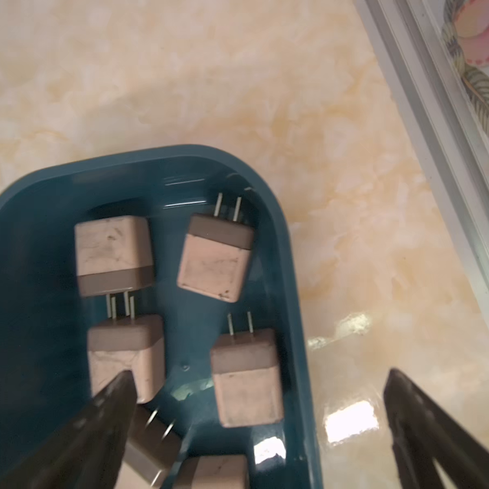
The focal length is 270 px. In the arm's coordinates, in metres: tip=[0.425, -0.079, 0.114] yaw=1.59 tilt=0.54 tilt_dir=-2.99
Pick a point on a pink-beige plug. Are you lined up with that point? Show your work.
Pink-beige plug: at (218, 241)
Spot straight below the gripper: (273, 335)
Error right in the image ~ -0.035 m
Error up in the image ~ 0.055 m
Image right, in the arm's axes = (cos(yaw), sin(yaw)) = (cos(1.59), sin(1.59)) = (-0.019, 1.000)
Image up, in the arm's axes = (-sin(yaw), cos(yaw)) = (-1.000, -0.019)
Move = error right * image right + error up * image up = -0.035 * (-0.019, 1.000) + 0.055 * (-1.000, -0.019) = (-0.054, -0.036) m
New position = tip + move = (0.425, -0.079) + (-0.054, -0.036) = (0.371, -0.115) m
Length of the move = sqrt((-0.054)**2 + (-0.036)**2) = 0.065 m
Lined up (within 0.02 m)? 0.065 >= 0.02, so no
